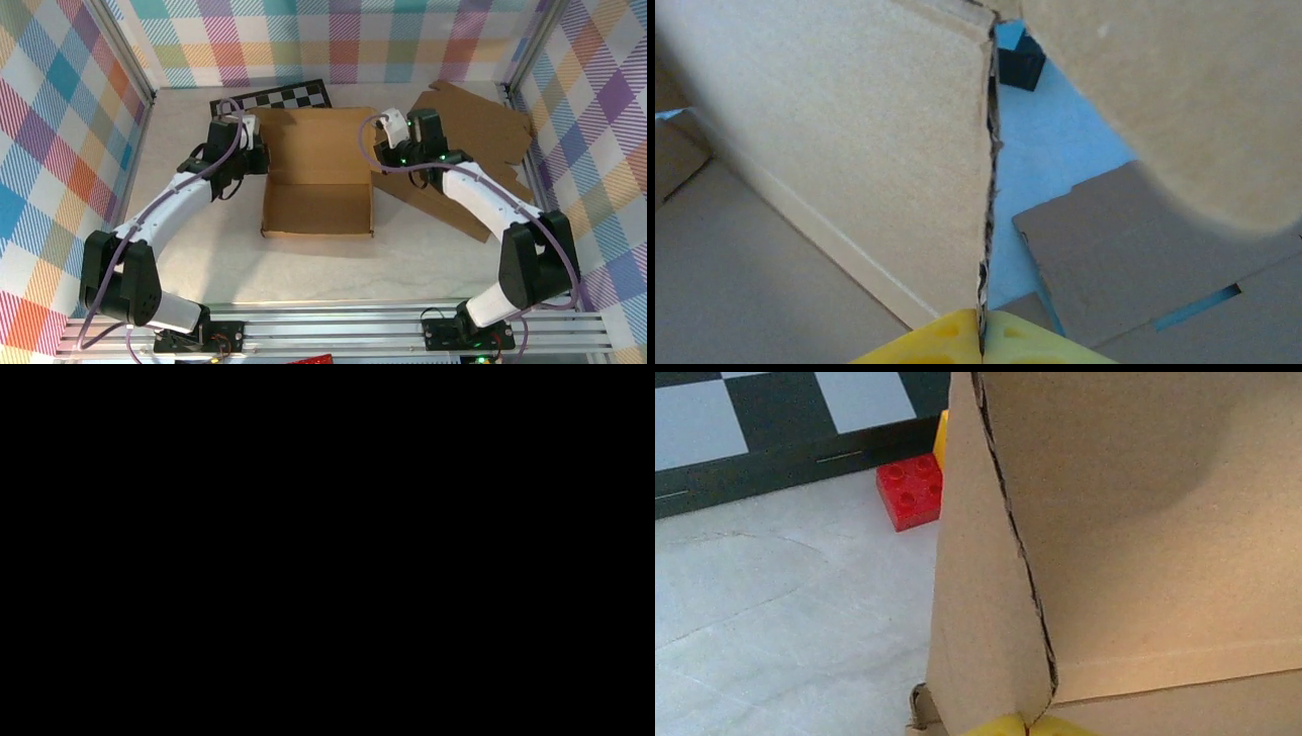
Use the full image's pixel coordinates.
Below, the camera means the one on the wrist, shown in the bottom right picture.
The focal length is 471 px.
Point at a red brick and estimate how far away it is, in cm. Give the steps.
Position in the image: (910, 492)
Opposite edges: (903, 461), (923, 523)
Size in the image = sqrt((923 - 903)**2 + (523 - 461)**2) = 65 px
Actual size ~ 3.5 cm
Distance = focal length * actual size / size in the image = 471 * 3.5 / 65 = 25.4 cm
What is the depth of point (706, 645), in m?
0.215
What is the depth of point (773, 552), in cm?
23.7
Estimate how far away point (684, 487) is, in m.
0.210
